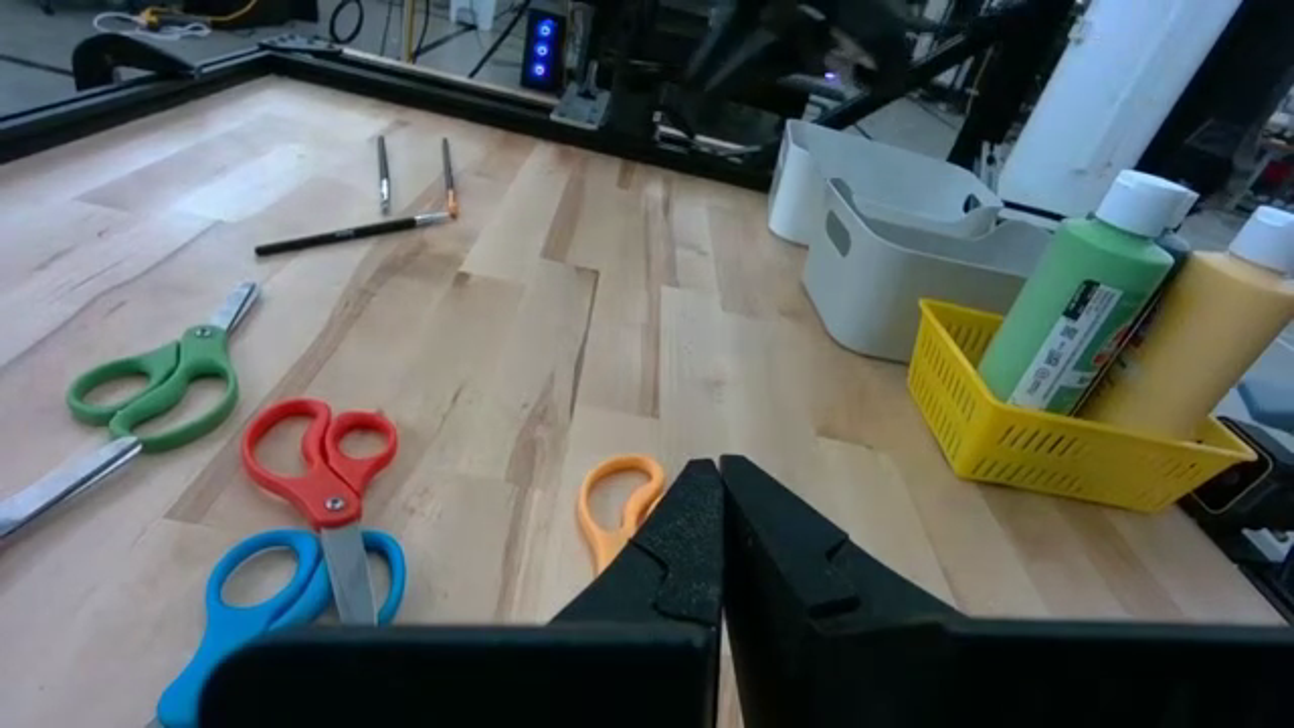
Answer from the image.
**Question:** If you widened the canvas to add room next to the green bottle near (1094, 282) on the side away from the orange scissors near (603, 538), which edge would you extend, right or left?
**Answer:** Right

**Question:** Would it be wrong to say the yellow tray near (1036, 451) is in the left half of the picture?
**Answer:** Yes

**Question:** A point one quarter of the way from the orange scissors toward the green bottle near (1094, 282) lies on which side of the orange scissors, left or right?
**Answer:** Right

**Question:** Were the photo printed and hung upside down on a wall, which of the orange scissors or the green bottle near (1094, 282) would be seen nearer the ceiling?
**Answer:** The orange scissors

